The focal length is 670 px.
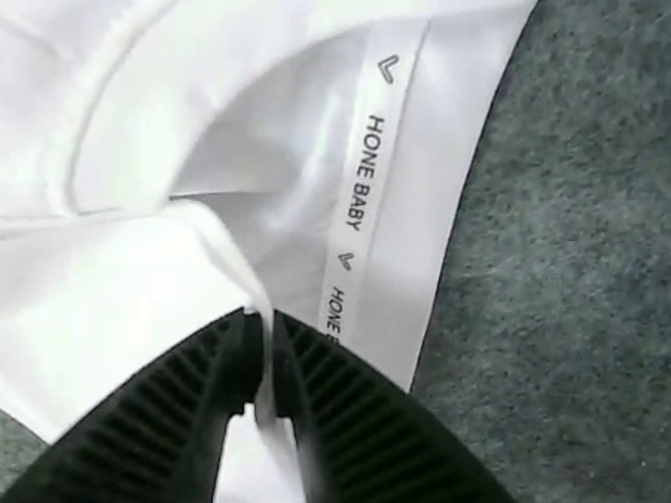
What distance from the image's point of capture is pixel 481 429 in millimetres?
196

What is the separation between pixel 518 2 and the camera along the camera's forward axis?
4.96 inches

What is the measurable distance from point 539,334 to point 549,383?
1.8 cm

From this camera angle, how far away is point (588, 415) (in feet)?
0.622

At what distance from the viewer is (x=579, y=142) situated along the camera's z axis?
14.2cm

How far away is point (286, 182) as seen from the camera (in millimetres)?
150

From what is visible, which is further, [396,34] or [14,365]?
[14,365]

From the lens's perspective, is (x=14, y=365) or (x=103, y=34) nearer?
(x=103, y=34)

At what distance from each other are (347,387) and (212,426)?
0.074 ft

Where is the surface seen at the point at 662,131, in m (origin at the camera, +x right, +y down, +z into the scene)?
(0.066, -0.024, 0.140)

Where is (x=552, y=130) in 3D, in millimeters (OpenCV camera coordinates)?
(45, -25, 141)

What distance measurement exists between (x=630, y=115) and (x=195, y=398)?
101mm

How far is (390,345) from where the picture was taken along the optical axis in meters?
0.180

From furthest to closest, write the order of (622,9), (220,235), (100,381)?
(100,381) > (220,235) > (622,9)

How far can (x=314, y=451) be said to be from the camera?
9.7cm

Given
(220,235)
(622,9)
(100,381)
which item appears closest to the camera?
(622,9)

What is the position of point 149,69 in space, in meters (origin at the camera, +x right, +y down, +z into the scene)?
(-0.039, -0.038, 0.139)

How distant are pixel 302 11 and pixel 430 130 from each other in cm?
3.5

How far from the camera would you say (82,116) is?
0.145m

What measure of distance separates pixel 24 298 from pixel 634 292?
0.152 meters

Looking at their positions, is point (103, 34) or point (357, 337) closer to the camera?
point (103, 34)

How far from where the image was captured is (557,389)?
185 mm

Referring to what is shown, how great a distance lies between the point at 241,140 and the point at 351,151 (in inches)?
0.94
